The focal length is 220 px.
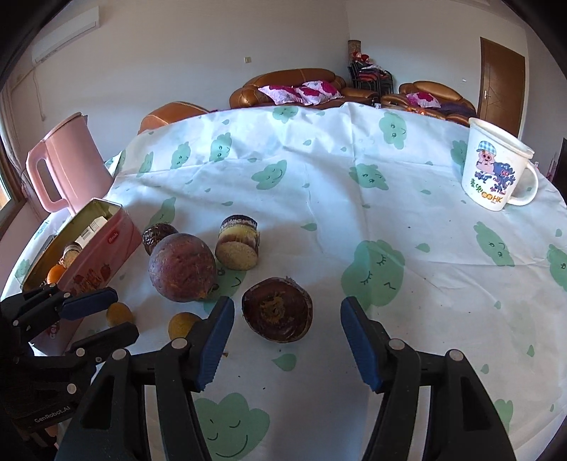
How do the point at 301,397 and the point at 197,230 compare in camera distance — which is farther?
the point at 197,230

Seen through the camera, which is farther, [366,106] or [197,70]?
[197,70]

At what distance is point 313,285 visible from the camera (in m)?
0.15

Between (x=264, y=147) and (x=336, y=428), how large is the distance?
353 millimetres

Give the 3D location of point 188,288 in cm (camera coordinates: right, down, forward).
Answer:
(-6.2, 2.8, 12.8)

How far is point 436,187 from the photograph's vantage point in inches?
8.60

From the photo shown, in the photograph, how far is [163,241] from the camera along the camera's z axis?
132 millimetres

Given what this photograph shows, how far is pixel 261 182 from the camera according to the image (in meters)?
0.26

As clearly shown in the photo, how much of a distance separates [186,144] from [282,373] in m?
0.41

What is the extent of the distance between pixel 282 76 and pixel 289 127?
281.3 centimetres

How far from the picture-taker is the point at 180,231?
0.696ft

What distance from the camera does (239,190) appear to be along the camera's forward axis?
9.90 inches

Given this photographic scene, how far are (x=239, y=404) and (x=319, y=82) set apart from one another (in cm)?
329.2

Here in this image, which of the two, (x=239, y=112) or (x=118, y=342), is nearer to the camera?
(x=118, y=342)

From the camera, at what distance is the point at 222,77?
6.500 ft

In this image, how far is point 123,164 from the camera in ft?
1.27

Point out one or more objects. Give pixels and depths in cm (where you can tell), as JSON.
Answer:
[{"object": "white cartoon mug", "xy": [496, 170]}, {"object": "dark brown half fruit", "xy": [277, 309], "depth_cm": 11.6}, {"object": "pink kettle", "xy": [67, 163]}]

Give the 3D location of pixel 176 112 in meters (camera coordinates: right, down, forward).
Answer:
(-0.688, -0.828, 1.056)
